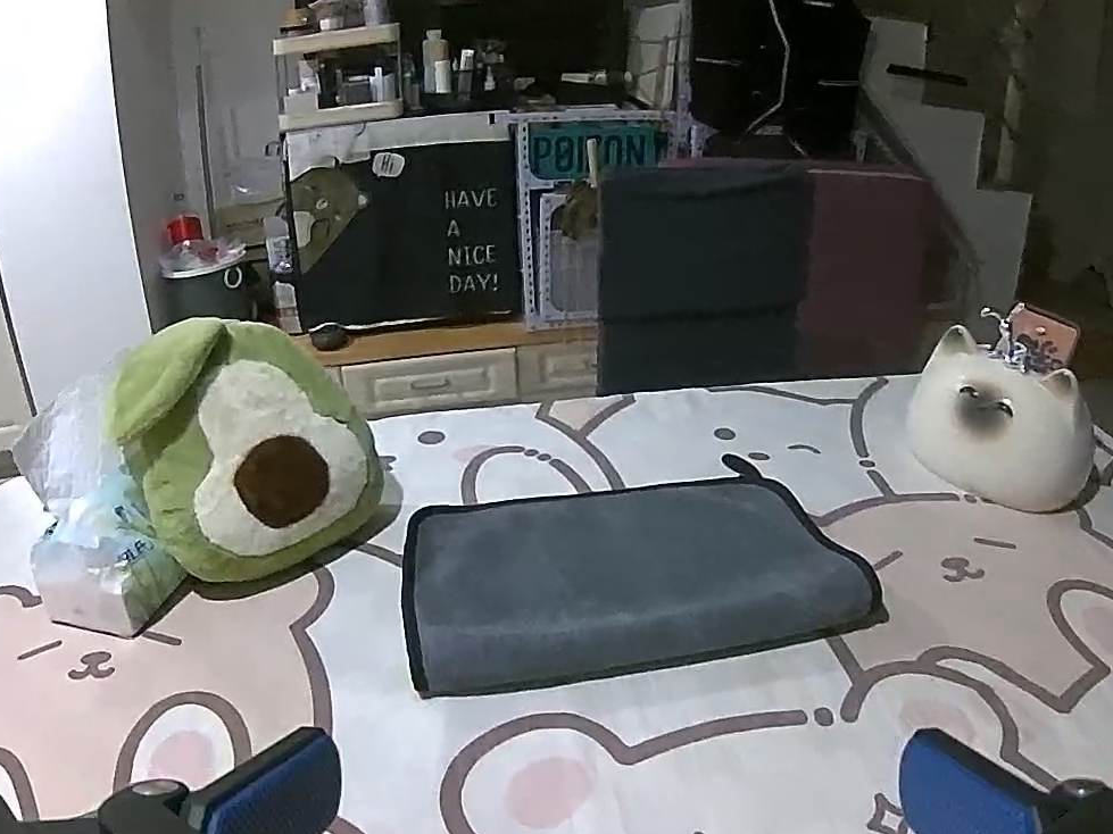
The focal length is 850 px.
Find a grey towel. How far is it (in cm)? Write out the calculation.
Position in the image: (629, 580)
Edge pixels: (402, 612), (832, 540)
Size in pixels = sqrt((832 - 402)^2 + (612 - 540)^2) = 436 px
True size: about 29.3 cm
Depth = focal length * true size / size in pixels = 850 * 29.3 / 436 = 57.1 cm
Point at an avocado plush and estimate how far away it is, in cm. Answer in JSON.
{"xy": [242, 472], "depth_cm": 52.0}
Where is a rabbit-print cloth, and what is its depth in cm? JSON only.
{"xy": [623, 767], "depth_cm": 43.7}
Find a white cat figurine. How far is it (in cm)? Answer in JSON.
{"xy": [1004, 438], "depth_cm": 62.2}
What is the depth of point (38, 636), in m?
0.497
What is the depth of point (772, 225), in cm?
134.6
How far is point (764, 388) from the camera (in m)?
0.817
